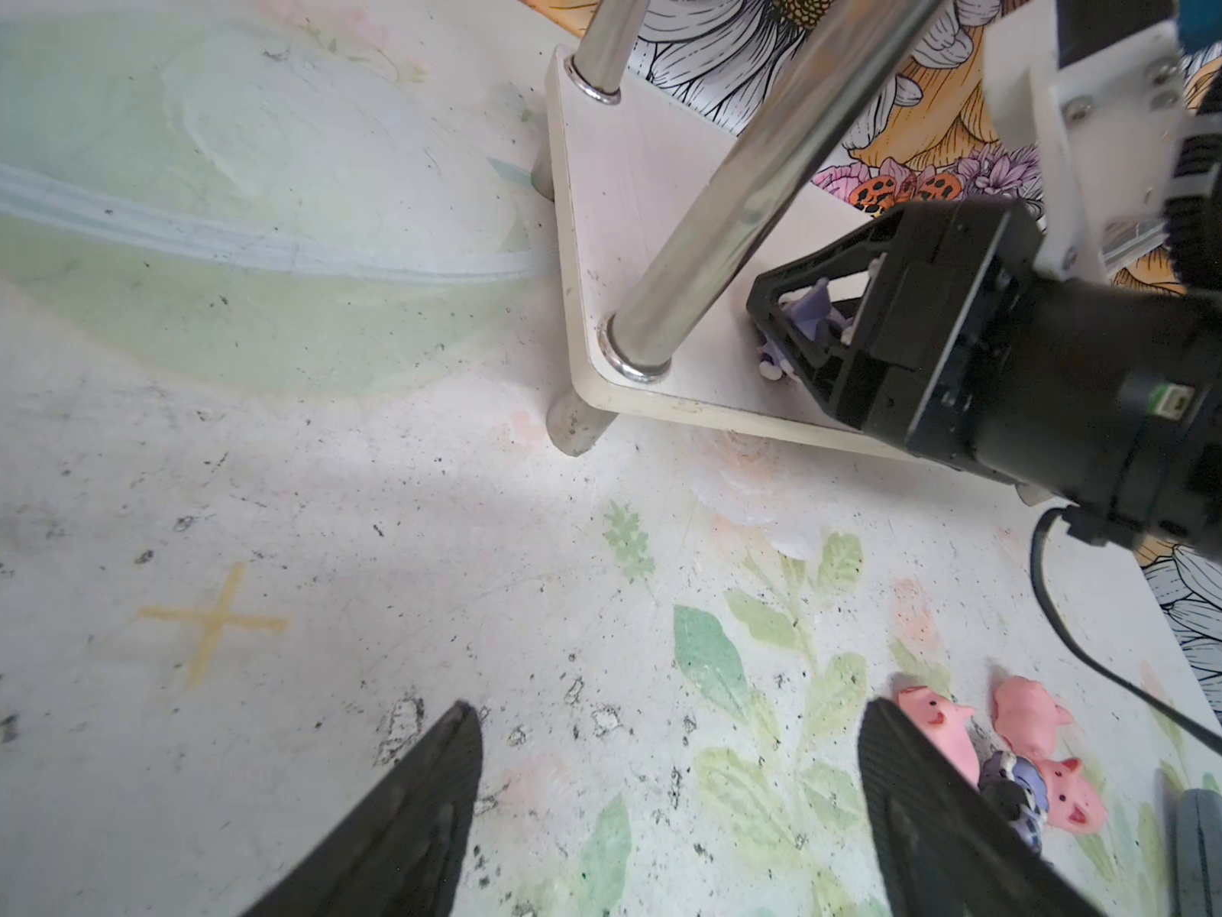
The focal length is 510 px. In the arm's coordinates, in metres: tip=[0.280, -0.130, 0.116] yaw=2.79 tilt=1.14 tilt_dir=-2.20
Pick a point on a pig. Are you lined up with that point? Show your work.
Pig: pixel (1026, 711)
Where the gripper would land if lowered vertically: (500, 776)
Offset right in the picture: about 0.304 m
Offset up in the picture: about 0.036 m
Picture right, in the arm's axes = (cos(yaw), sin(yaw)) = (cos(2.79), sin(2.79)) = (-0.939, 0.344)
Picture up, in the arm's axes = (-sin(yaw), cos(yaw)) = (-0.344, -0.939)
Move = offset right * picture right + offset up * picture up = 0.304 * (-0.939, 0.344) + 0.036 * (-0.344, -0.939) = (-0.298, 0.071) m
New position = tip + move = (0.280, -0.130) + (-0.298, 0.071) = (-0.018, -0.059) m
Distance to move = sqrt((-0.298)^2 + 0.071^2) = 0.306 m
Lined up (within 0.02 m)? 0.306 >= 0.02, so no
